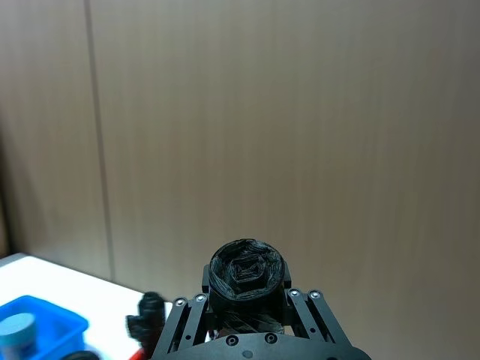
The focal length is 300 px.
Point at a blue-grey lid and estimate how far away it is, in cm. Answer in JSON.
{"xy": [17, 328], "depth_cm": 44.4}
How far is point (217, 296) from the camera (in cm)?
13.3
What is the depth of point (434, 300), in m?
0.418
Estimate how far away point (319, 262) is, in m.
0.484
